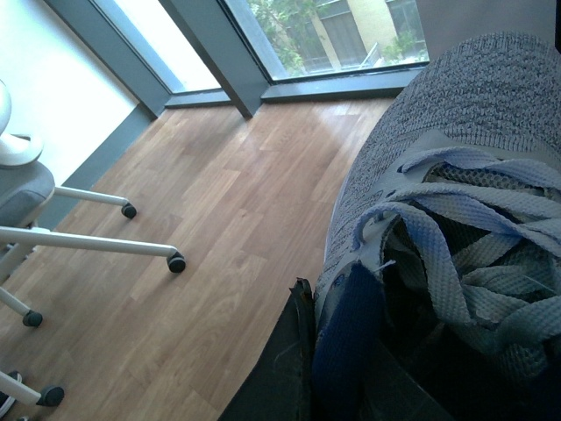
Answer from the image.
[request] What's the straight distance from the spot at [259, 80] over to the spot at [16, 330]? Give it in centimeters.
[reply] Approximately 130 centimeters.
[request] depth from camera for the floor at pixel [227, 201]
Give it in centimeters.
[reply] Estimated at 112 centimeters.
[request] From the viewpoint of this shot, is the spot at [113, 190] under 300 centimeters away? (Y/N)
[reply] Y
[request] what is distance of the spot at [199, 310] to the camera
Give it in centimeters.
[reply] Depth: 89 centimeters.
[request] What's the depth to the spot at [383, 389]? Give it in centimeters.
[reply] I'd say 6 centimeters.
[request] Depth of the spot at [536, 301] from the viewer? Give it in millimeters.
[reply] Approximately 76 millimeters.
